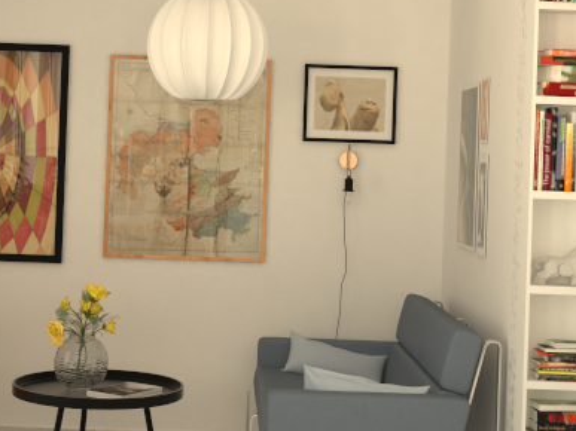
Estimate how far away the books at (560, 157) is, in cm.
505.6
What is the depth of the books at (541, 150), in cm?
506.5
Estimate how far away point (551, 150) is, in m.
5.047
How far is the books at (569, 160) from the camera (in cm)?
504.9
